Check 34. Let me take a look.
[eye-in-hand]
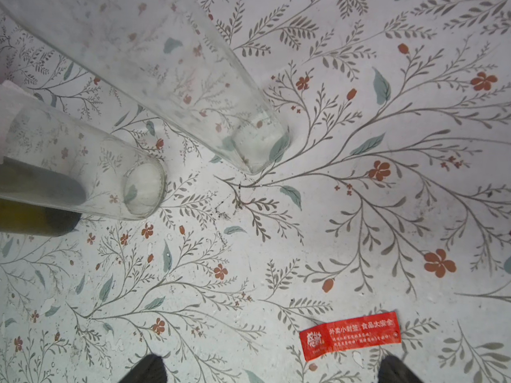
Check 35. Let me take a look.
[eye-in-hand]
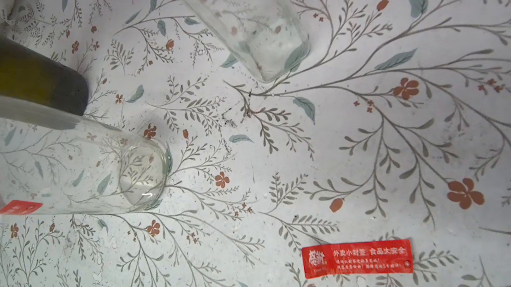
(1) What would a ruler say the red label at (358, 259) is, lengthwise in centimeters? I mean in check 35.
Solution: 7.4 cm
